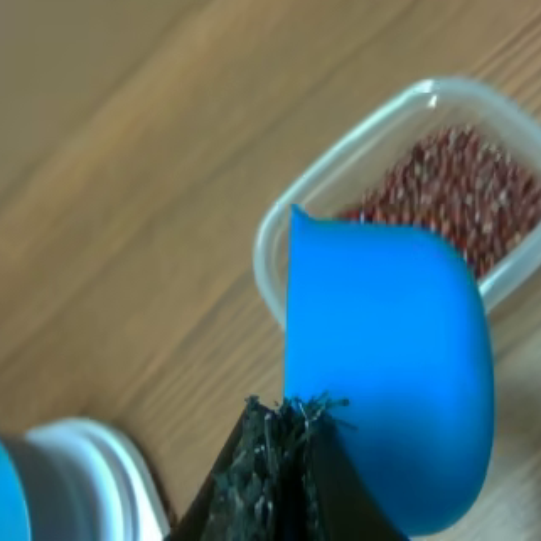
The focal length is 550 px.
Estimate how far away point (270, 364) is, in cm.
35.7
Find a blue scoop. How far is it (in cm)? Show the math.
Location: (390, 349)
Edge pixels: (285, 372), (491, 372)
Apparent size = 491 - 285 = 206 px
True size ≈ 4.3 cm
Depth = focal length × true size / apparent size = 550 × 4.3 / 206 = 11.5 cm
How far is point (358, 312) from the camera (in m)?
0.116
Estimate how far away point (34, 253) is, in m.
0.495
